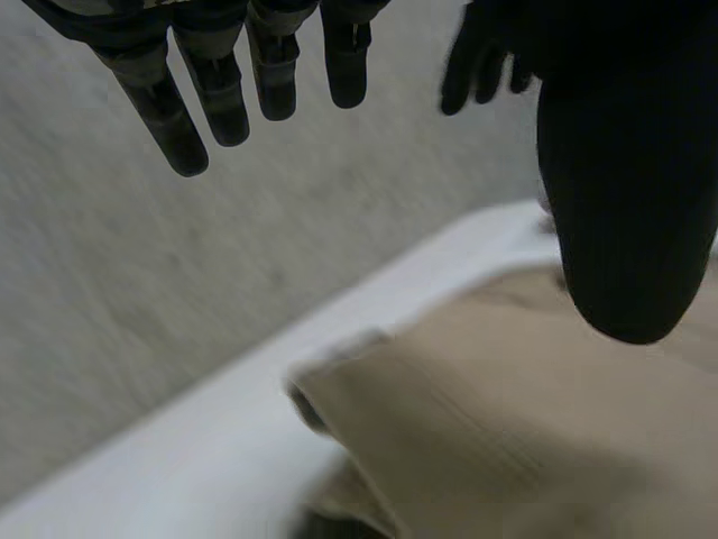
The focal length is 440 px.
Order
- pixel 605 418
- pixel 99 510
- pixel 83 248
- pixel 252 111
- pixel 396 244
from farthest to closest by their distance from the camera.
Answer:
pixel 396 244 → pixel 252 111 → pixel 83 248 → pixel 99 510 → pixel 605 418

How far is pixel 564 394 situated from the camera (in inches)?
9.76

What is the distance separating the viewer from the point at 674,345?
25.5 cm

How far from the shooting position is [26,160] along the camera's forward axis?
451 millimetres

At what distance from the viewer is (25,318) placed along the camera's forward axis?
44.4cm

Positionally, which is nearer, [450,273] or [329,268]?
[450,273]

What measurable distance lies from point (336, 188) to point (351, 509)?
0.523 metres

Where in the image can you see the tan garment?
(505,426)

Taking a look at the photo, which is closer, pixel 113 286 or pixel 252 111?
pixel 113 286

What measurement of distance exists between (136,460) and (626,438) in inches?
15.74

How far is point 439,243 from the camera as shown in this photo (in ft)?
2.443

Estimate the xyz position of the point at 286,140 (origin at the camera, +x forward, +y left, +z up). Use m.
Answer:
(0.637, 0.106, 0.192)

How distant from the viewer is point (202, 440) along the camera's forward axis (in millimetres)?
389

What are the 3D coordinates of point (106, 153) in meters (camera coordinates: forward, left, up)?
(0.495, 0.288, 0.136)

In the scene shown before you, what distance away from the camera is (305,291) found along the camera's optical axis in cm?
64.4

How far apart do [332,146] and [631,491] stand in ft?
1.970

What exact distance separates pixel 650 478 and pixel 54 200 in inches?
21.72

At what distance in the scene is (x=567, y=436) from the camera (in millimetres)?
220
